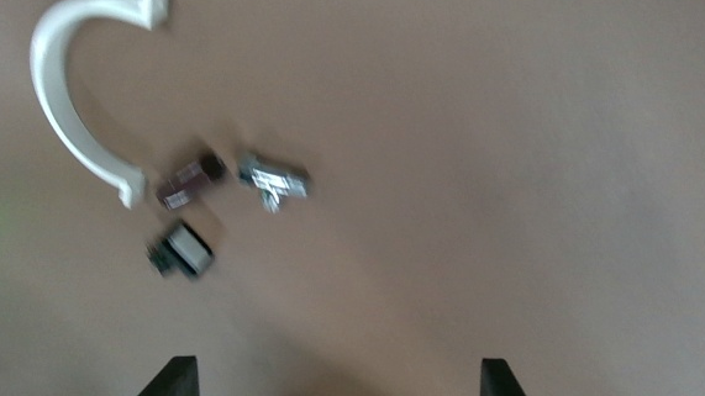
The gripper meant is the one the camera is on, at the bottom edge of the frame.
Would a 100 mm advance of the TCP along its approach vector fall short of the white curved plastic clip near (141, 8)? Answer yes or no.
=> Yes
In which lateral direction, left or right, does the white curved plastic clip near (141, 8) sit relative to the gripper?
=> Should be left.
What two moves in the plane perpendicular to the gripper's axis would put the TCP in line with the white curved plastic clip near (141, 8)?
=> It's 151 mm left and 185 mm up in the gripper's frame.
